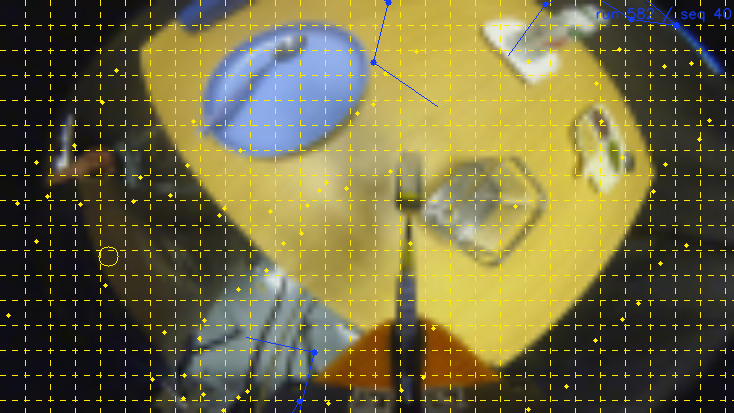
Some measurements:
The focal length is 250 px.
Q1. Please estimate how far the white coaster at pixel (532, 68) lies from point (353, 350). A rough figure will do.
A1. 46cm

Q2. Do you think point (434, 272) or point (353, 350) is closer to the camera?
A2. Point (353, 350)

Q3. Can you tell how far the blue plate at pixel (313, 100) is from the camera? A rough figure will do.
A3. 27cm

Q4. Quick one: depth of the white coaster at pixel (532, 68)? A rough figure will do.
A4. 27cm

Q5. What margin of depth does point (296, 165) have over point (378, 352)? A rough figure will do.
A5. 19cm

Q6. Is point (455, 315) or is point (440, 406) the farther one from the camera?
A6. Point (455, 315)

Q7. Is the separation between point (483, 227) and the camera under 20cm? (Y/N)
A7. N

